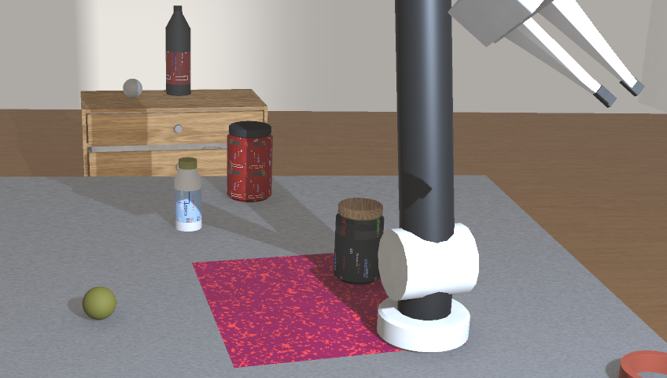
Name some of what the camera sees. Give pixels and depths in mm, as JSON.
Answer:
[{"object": "bottle", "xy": [187, 196], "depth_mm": 1529}, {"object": "ball", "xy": [99, 302], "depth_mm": 1190}]

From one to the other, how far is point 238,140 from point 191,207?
0.19 metres

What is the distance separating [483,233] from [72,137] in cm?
382.9

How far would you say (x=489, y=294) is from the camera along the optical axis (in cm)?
134.4

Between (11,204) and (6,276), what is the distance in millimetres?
337

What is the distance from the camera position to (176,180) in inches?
60.25

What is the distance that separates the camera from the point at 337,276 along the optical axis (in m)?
1.36

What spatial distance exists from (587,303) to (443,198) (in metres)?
0.33

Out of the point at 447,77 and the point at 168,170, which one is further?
the point at 168,170

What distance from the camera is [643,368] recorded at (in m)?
1.13

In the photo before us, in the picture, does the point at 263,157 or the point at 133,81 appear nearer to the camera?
the point at 263,157

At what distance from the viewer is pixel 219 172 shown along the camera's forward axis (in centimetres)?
315.7

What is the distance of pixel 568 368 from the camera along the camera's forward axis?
113.3 centimetres

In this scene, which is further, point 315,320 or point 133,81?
point 133,81

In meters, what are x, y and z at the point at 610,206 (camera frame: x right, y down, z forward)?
(1.250, 0.080, 4.215)

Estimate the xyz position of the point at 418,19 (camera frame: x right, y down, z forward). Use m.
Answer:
(0.101, -0.202, 1.112)

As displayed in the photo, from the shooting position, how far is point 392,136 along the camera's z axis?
5.33 metres

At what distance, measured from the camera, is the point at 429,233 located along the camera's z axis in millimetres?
1141
